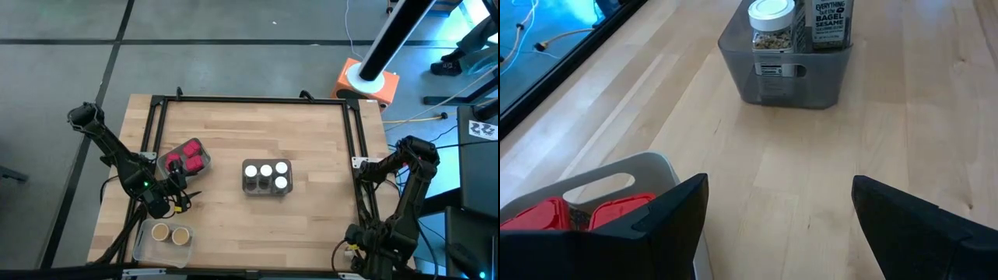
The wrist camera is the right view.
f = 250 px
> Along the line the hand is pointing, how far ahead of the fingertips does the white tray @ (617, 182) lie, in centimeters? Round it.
Around 15 centimeters to go.
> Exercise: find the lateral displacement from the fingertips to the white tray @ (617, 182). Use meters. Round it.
Best guess: 0.16 meters left.
